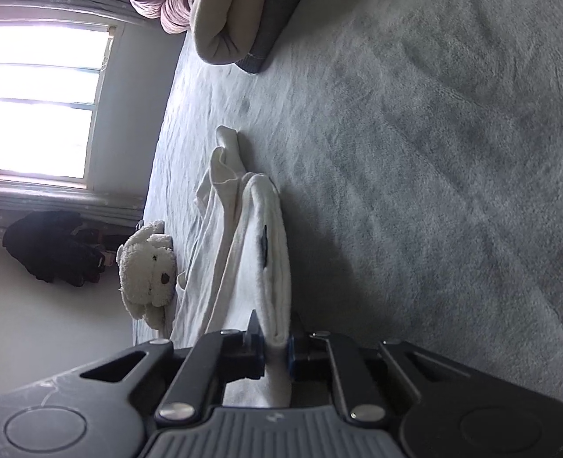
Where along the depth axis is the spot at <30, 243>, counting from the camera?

213 cm

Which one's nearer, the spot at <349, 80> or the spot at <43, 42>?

the spot at <349, 80>

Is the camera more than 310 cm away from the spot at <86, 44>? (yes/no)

no

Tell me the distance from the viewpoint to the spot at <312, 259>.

20 cm

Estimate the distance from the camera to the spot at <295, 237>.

22 cm

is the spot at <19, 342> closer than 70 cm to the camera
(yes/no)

no

